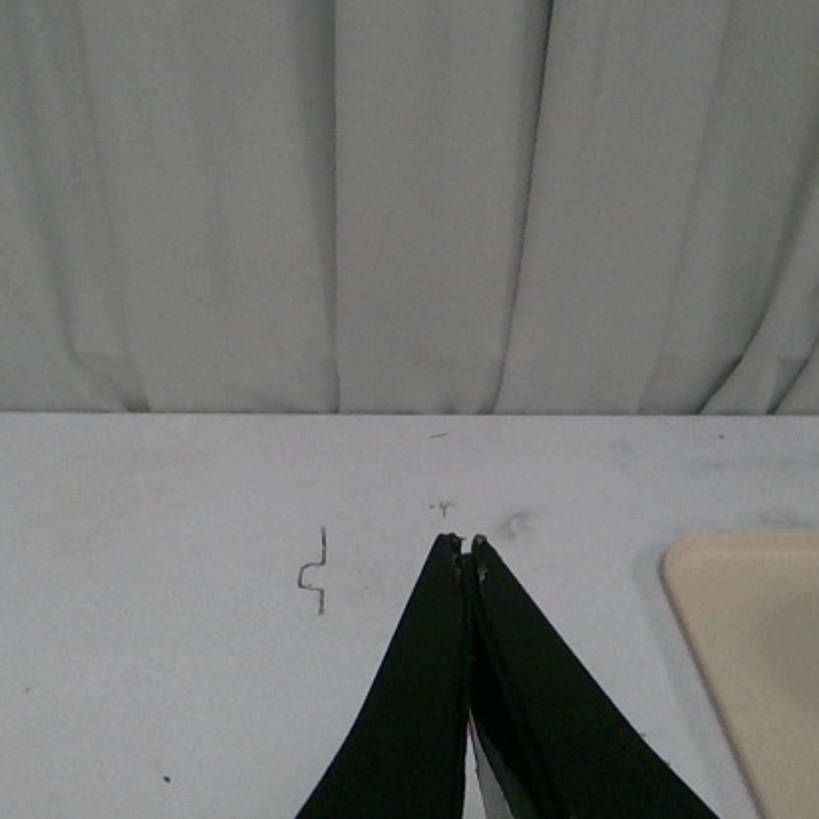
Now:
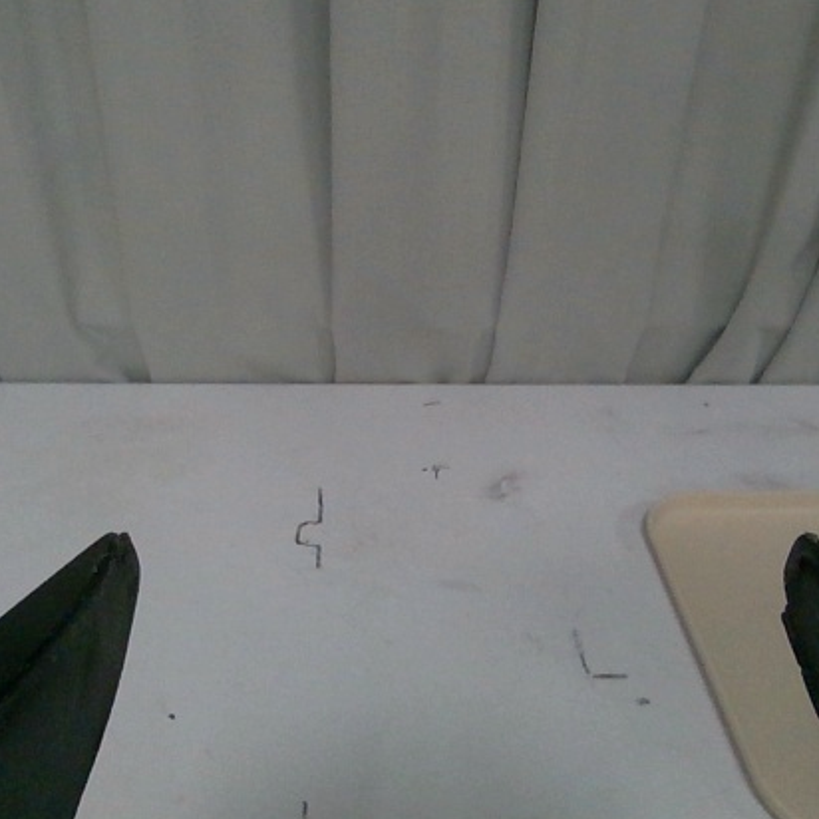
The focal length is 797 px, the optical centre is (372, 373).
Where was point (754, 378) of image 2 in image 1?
[770, 409]
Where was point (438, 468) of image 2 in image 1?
[445, 505]
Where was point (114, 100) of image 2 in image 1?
[111, 126]
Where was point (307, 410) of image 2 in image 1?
[310, 442]
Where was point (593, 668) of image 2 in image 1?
hidden
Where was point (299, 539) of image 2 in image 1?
[301, 583]
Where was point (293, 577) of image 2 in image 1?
[295, 623]
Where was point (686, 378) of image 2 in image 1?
[701, 409]
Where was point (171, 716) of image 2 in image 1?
[166, 779]
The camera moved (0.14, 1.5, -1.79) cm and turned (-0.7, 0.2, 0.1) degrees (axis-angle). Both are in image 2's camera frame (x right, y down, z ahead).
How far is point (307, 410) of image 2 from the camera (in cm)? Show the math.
Match in image 1: (310, 442)
Lens distortion: small
Without the rotation = (310, 442) rotated by (0.7, -0.2, -0.1) degrees = (307, 432)
Shift in y = 432 - 410 = 22 px
Pixels from centre = 432 - 373 = 59 px
Depth = (focal length × move down - pixels from centre × move ahead) / shift = (797 × 1.5 - 59 × (-1.79)) / 22 = (1195.5 - (-105.61)) / 22 = 1301.11 / 22 = 59.1 cm
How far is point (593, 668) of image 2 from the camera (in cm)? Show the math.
Match in image 1: hidden, so can't triangulate
Depth by eye ≈ 39.7 cm
